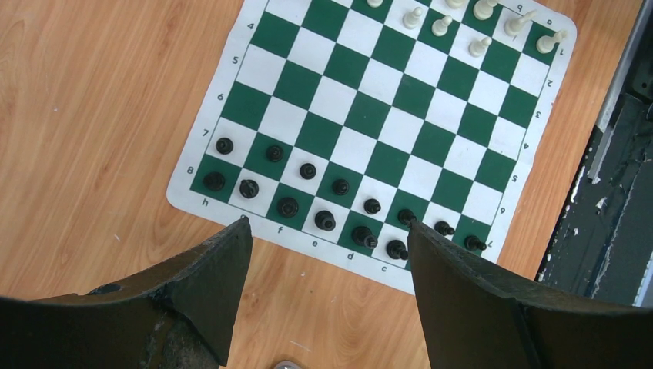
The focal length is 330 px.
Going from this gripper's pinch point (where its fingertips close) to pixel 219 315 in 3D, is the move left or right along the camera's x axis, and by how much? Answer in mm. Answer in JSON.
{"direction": "left", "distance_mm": 35}

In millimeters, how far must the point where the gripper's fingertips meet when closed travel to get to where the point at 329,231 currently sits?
180

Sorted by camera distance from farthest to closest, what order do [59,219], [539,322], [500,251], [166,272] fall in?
[500,251]
[59,219]
[166,272]
[539,322]

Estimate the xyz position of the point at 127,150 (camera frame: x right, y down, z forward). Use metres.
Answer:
(-0.188, -0.034, 0.303)

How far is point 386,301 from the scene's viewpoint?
1.109ft

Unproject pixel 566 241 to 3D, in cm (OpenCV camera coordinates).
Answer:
(25.9, 6.0, 36.6)

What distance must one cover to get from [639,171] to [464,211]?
0.706 ft

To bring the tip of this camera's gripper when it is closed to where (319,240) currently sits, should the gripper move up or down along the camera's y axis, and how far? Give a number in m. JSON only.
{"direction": "down", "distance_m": 0.034}

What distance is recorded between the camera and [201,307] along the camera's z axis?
90 millimetres

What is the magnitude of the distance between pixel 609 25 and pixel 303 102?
13.97 inches

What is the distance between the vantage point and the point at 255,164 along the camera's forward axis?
317 millimetres

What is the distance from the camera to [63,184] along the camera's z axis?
0.971 feet

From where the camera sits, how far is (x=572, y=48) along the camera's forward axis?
0.361 m

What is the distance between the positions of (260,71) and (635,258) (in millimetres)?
458

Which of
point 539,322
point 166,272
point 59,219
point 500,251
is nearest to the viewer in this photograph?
point 539,322

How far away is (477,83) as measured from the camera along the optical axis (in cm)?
34.6

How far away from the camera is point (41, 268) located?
0.295 meters

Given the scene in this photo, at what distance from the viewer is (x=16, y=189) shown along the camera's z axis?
11.47 inches

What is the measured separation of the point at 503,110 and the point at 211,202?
0.313 m

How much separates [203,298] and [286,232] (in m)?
0.231

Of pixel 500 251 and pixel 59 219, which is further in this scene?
pixel 500 251

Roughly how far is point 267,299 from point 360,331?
99 mm

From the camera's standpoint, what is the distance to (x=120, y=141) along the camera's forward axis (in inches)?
11.88

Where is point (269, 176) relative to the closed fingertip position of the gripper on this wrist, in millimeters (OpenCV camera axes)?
(-58, -28, 170)

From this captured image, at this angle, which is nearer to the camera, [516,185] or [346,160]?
[346,160]

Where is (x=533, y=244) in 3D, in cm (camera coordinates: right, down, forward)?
(21.8, 6.2, 35.9)

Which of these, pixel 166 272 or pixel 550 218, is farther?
pixel 550 218
